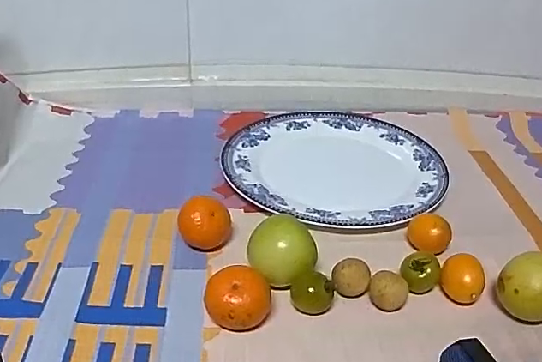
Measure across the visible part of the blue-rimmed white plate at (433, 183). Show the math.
Physical span ≈ 21.5 cm
Edge pixels: (219, 161), (450, 180)
Span in the image = √((450 - 219)² + (180 - 161)²) = 232 px
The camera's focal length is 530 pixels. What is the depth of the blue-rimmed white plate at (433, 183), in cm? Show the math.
Depth = focal length × physical span / span in the image = 530 × 21.5 / 232 = 49.1 cm
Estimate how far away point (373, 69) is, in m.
0.578
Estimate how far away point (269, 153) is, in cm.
51.6
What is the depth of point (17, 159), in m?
0.531
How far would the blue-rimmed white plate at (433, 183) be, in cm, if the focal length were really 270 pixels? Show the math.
Depth = focal length × physical span / span in the image = 270 × 21.5 / 232 = 25.0 cm
